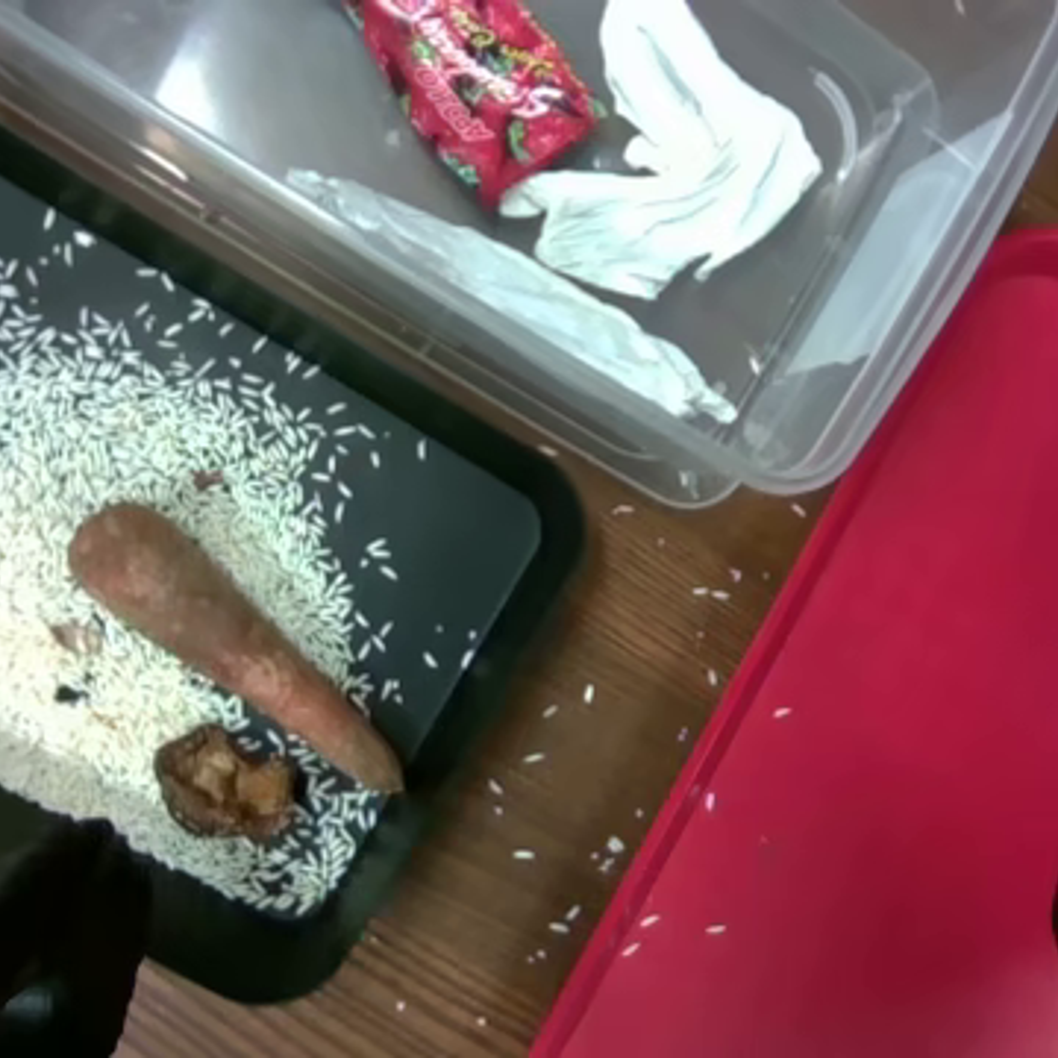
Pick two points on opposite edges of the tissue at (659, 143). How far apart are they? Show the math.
Real size ≈ 9.1 cm
Edges: (538, 259), (734, 73)
Apparent size = √((734 - 538)² + (259 - 73)²) = 270 px
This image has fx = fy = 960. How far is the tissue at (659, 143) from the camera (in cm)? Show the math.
Depth = focal length × real size / apparent size = 960 × 9.1 / 270 = 32.4 cm
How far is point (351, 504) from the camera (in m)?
0.319
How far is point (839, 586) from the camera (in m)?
0.346
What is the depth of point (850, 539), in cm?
34.7
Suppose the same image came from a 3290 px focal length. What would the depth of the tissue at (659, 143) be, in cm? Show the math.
Depth = focal length × real size / apparent size = 3290 × 9.1 / 270 = 110.9 cm
